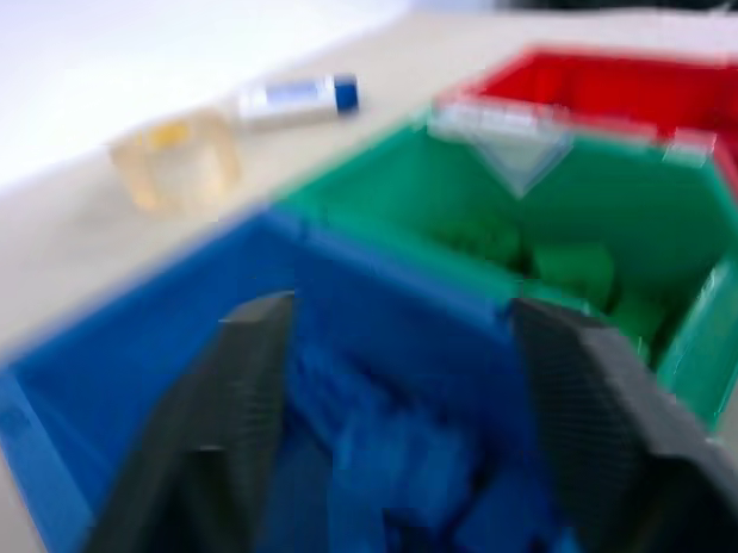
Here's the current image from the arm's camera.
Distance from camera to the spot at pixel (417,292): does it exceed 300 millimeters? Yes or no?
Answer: no
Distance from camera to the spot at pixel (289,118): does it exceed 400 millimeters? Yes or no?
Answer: yes
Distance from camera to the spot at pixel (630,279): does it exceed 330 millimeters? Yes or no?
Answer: no
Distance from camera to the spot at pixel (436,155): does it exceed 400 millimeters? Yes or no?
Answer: no
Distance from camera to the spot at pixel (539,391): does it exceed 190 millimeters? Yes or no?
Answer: no
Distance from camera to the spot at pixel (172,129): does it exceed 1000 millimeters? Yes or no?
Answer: no
